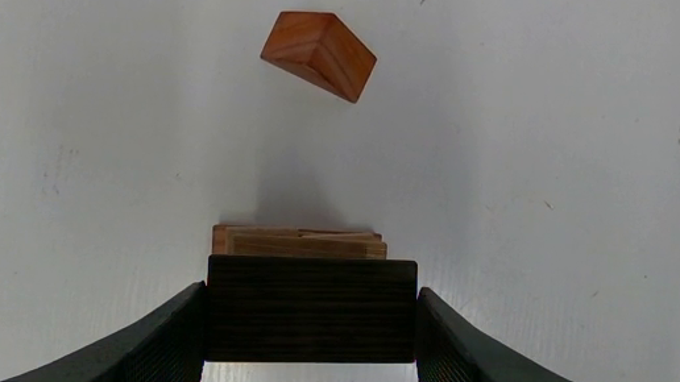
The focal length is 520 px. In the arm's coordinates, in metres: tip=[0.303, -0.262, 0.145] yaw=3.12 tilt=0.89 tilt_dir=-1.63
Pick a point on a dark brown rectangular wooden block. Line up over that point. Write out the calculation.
Dark brown rectangular wooden block: at (276, 308)
Spot straight below the gripper: (311, 297)
Offset right in the picture ≈ -0.010 m
Offset up in the picture ≈ -0.002 m
Picture right, in the arm's axes = (cos(yaw), sin(yaw)) = (cos(3.12), sin(3.12)) = (-1.000, 0.022)
Picture up, in the arm's axes = (-sin(yaw), cos(yaw)) = (-0.022, -1.000)
Move = offset right × picture right + offset up × picture up = -0.010 × (-1.000, 0.022) + (-0.002) × (-0.022, -1.000) = (0.010, 0.002) m
New position = tip + move = (0.303, -0.262) + (0.010, 0.002) = (0.313, -0.260) m
Length of the move = √(0.010² + 0.002²) = 0.010 m
Lined up before the move (within 0.02 m)? 0.010 < 0.02, so yes
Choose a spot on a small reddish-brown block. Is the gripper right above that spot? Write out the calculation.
Small reddish-brown block: at (311, 45)
Spot straight below the gripper: (311, 297)
Offset right in the picture ≈ -0.001 m
Offset up in the picture ≈ 0.115 m
Picture right, in the arm's axes = (cos(yaw), sin(yaw)) = (cos(3.12), sin(3.12)) = (-1.000, 0.022)
Picture up, in the arm's axes = (-sin(yaw), cos(yaw)) = (-0.022, -1.000)
Move = offset right × picture right + offset up × picture up = -0.001 × (-1.000, 0.022) + 0.115 × (-0.022, -1.000) = (-0.002, -0.115) m
New position = tip + move = (0.303, -0.262) + (-0.002, -0.115) = (0.301, -0.377) m
Length of the move = √((-0.002)² + (-0.115)²) = 0.115 m
Lined up (within 0.02 m)? 0.115 ≥ 0.02, so no
